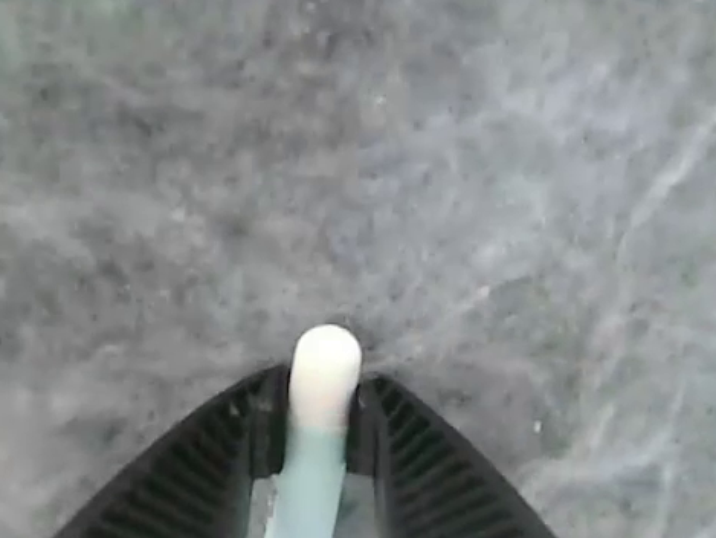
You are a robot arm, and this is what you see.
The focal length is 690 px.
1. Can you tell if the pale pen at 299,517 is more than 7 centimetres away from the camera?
yes
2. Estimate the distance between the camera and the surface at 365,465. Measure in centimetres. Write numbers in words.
eleven centimetres
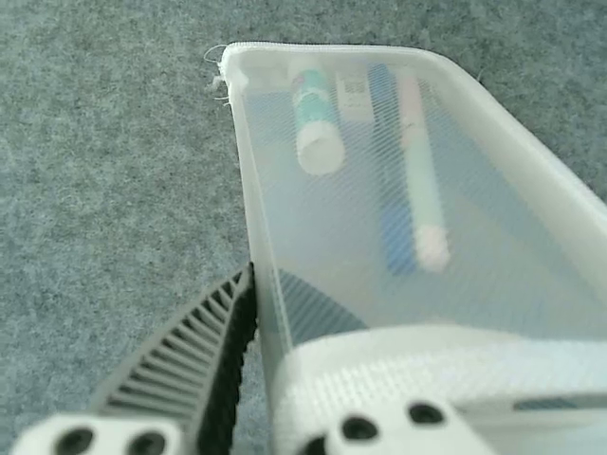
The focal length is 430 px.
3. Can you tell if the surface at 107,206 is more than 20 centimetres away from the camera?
yes
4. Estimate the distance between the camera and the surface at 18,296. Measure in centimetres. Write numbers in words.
twenty-four centimetres
